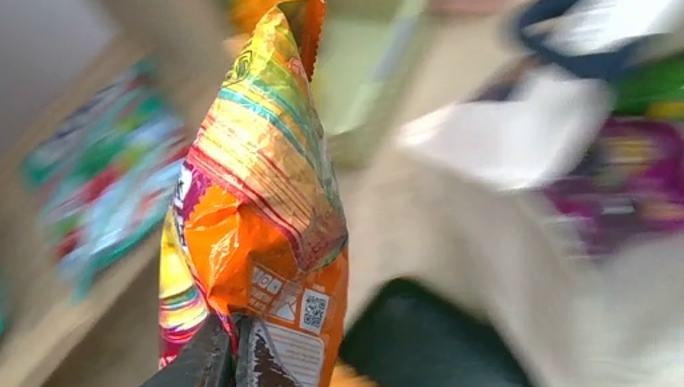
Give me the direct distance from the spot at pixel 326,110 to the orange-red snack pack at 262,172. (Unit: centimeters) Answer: Approximately 54.1 cm.
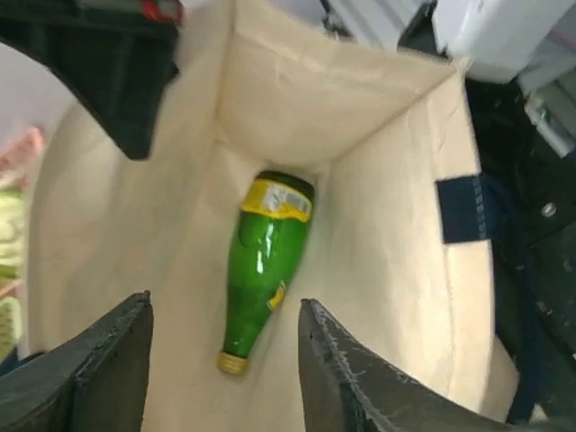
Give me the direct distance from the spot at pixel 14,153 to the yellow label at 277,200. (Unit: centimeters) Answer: Approximately 38.7 cm.
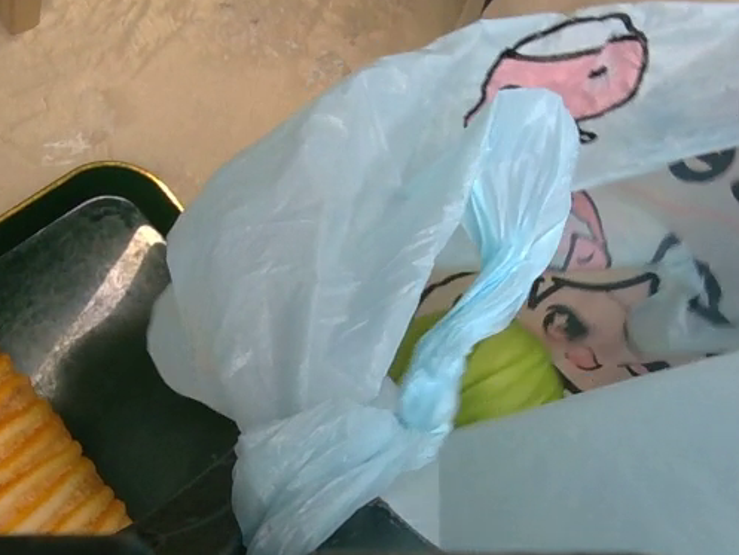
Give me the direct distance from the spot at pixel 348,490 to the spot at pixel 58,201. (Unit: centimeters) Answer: Approximately 24.8 cm.
